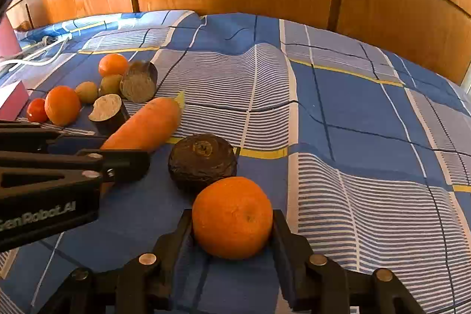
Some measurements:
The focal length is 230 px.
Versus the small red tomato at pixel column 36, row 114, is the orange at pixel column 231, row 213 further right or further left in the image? right
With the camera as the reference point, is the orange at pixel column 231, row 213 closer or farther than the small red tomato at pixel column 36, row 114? closer
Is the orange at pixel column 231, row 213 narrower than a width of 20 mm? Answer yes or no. no
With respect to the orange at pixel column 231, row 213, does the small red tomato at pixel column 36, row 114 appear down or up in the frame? up
